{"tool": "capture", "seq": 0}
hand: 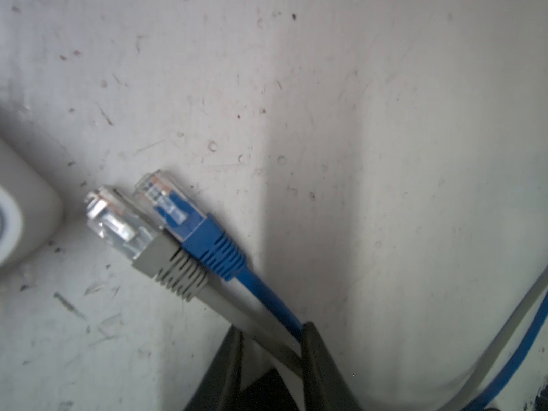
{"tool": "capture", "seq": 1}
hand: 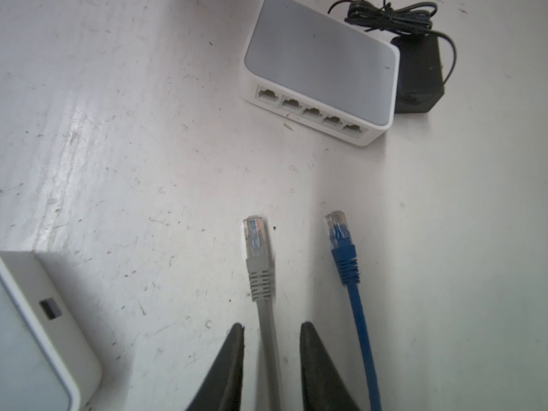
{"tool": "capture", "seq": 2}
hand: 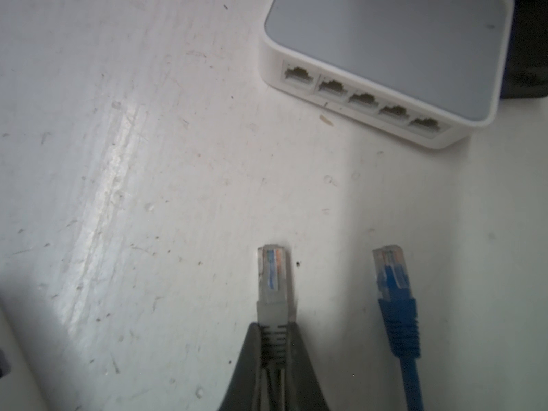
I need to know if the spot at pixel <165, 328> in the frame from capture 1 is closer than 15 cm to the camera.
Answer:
yes
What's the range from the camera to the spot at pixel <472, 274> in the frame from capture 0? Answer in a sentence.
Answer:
Along the camera's viewing axis, the spot at pixel <472, 274> in the frame from capture 0 is 17.0 cm out.
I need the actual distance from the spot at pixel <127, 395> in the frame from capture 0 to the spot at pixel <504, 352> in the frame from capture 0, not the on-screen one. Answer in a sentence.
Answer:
In the real scene, the spot at pixel <127, 395> in the frame from capture 0 and the spot at pixel <504, 352> in the frame from capture 0 are separated by 28.6 cm, point to point.
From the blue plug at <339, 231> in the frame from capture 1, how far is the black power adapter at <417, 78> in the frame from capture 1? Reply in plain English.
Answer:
Straight-line distance, the blue plug at <339, 231> in the frame from capture 1 to the black power adapter at <417, 78> in the frame from capture 1: 12.3 cm.
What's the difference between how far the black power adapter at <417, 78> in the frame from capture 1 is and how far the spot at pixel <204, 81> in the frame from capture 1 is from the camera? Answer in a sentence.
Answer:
From the viewpoint, the black power adapter at <417, 78> in the frame from capture 1 is farther than the spot at pixel <204, 81> in the frame from capture 1 by approximately 2.2 cm.
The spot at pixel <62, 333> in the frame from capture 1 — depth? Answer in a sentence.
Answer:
The camera is separated from the spot at pixel <62, 333> in the frame from capture 1 by 9.4 cm.
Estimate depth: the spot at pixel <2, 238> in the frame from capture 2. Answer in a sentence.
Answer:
The camera's distance to the spot at pixel <2, 238> in the frame from capture 2 comes out to 8.8 cm.
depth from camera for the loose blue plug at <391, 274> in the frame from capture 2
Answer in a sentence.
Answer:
The depth of the loose blue plug at <391, 274> in the frame from capture 2 is 10.6 cm.
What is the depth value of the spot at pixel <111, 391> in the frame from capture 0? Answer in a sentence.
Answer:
The spot at pixel <111, 391> in the frame from capture 0 sits 8.1 cm from the camera.
